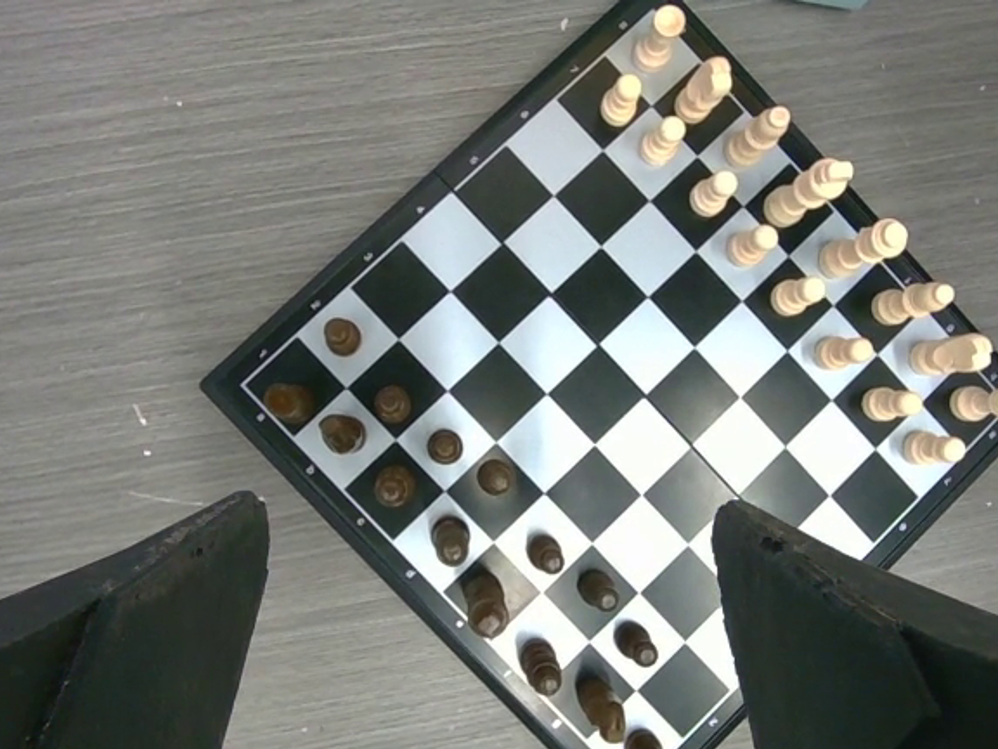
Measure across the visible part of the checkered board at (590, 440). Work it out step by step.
Actual size ≈ 27.9 cm
Edge pixels: (415, 608), (849, 193)
Size in the image = √((849 - 415)² + (608 - 193)²) = 600 px
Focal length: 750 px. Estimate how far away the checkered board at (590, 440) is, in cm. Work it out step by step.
Depth = focal length · actual size / size in the image = 750 · 27.9 / 600 = 34.9 cm
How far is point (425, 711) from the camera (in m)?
0.348
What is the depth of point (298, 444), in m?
0.329
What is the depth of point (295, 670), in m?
0.343
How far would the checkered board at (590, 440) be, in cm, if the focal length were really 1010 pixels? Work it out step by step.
Depth = focal length · actual size / size in the image = 1010 · 27.9 / 600 = 47.0 cm
